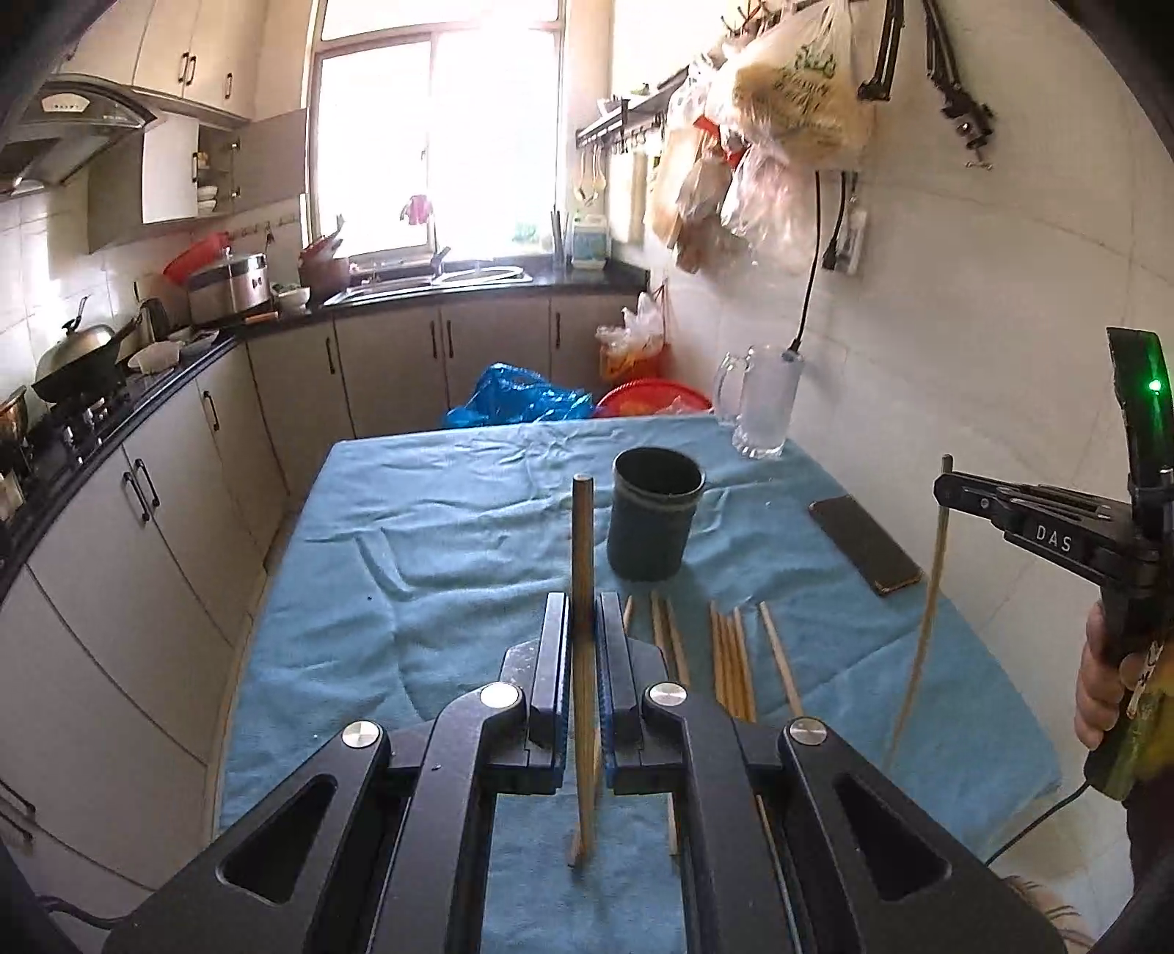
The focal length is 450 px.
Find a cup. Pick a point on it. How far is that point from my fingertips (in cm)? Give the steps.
Where the fingertips would meet: at (583, 607), depth ≈ 13.1 cm
Cup: at (653, 521), depth ≈ 37.7 cm
Forward = object depth - fingertip depth = 37.7 - 13.1 = 24.6 cm
Right of the fingertips ≈ 5.9 cm
Down from the fingertips ≈ -0.8 cm
Straight-line distance = √(forward² + right² + down²) = √(24.6² + 5.9² + (-0.8)²) = 25.3 cm
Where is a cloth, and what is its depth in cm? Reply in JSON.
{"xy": [412, 528], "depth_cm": 46.4}
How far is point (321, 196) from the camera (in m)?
1.45
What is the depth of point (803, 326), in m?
0.76
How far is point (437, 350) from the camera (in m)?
1.42
